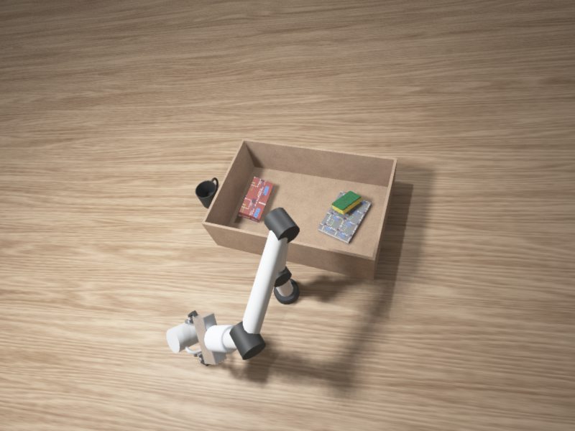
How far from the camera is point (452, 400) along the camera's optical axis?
1.021m

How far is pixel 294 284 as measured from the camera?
1244 millimetres

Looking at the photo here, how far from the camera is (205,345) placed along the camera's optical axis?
3.325ft

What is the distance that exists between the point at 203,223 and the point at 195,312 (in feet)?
1.102

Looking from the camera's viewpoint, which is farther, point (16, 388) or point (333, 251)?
point (16, 388)

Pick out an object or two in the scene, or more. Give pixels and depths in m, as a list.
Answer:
- mug (182, 337): 1.065 m
- box (256, 200): 1.434 m
- book (344, 222): 1.350 m

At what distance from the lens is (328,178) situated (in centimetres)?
148.8

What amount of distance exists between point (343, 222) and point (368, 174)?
0.690ft

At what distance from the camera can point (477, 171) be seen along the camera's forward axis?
4.553 ft

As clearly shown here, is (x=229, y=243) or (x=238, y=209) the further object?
(x=238, y=209)

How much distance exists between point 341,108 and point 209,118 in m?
0.644

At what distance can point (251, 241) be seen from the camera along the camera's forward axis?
1.268 m

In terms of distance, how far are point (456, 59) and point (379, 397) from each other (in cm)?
152.2

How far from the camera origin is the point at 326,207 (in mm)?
1419

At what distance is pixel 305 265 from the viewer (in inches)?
51.48

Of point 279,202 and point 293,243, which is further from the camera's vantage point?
point 279,202

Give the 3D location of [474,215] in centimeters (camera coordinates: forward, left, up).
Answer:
(129.8, -66.2, 0.1)

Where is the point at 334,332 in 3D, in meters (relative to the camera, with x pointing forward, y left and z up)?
(1.171, -0.151, -0.376)
